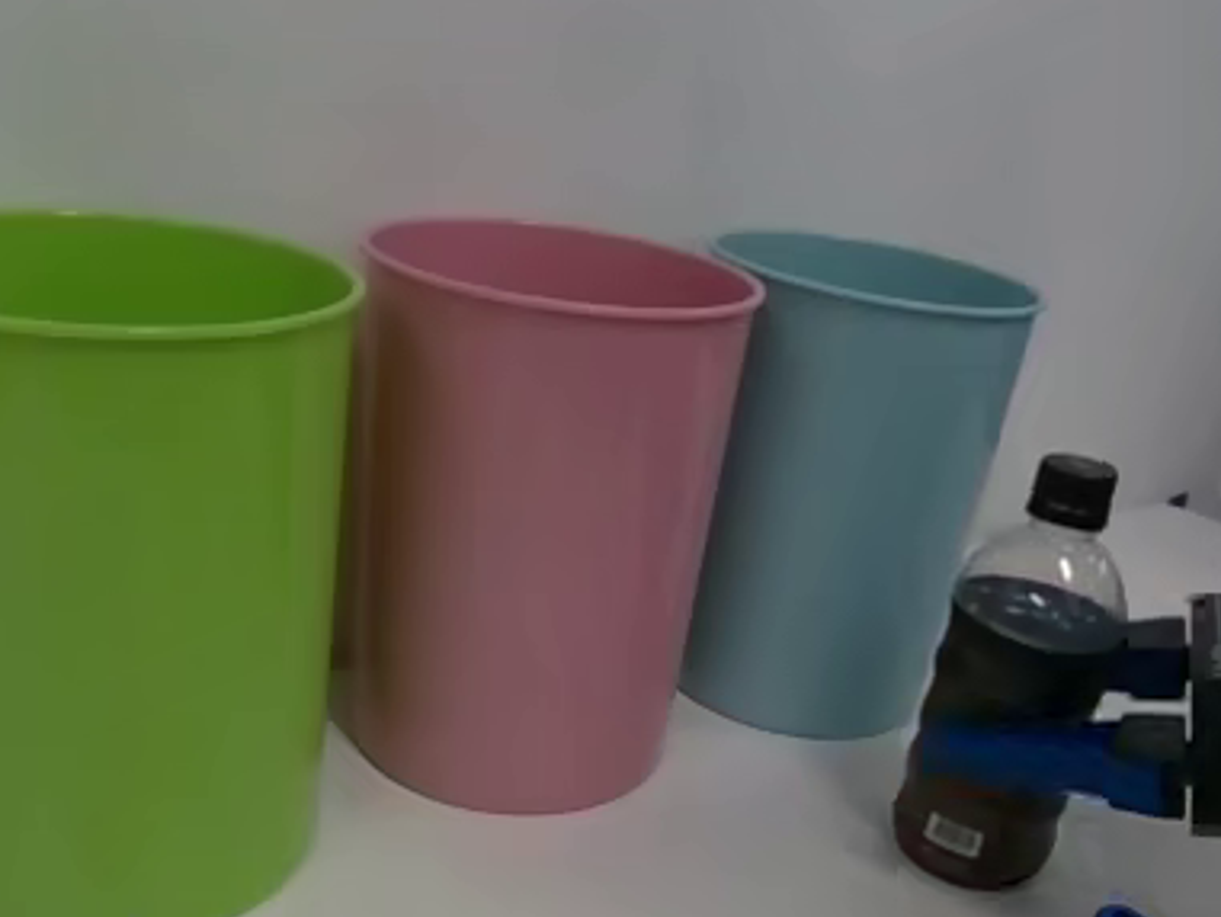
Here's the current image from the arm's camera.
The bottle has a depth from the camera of 44.9cm.
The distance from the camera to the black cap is 46.7cm.
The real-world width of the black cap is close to 2.8cm.
